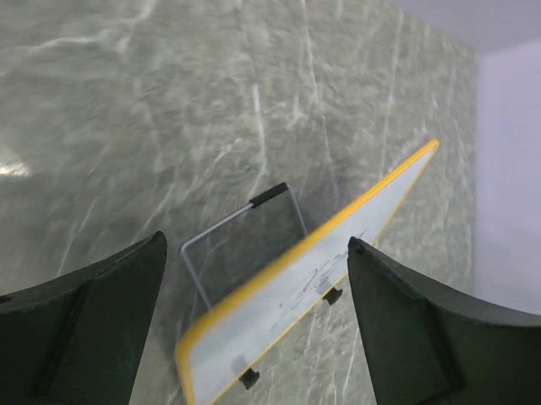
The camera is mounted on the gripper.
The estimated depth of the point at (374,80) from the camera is 50.8 cm.
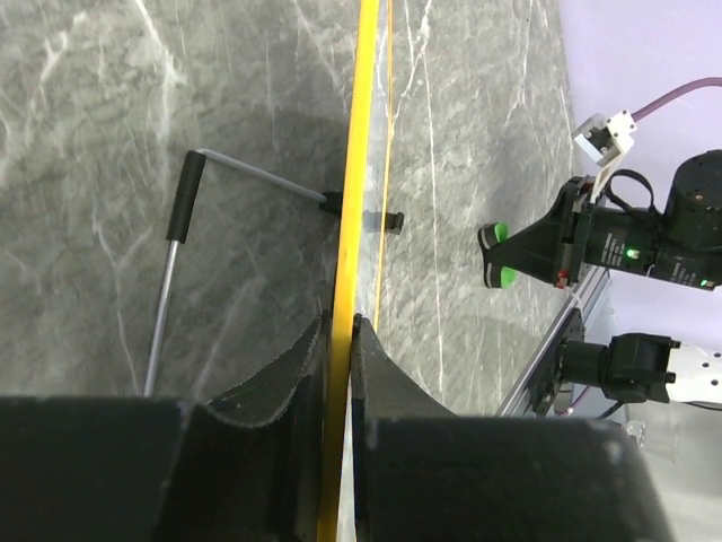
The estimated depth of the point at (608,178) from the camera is 39.8 cm.
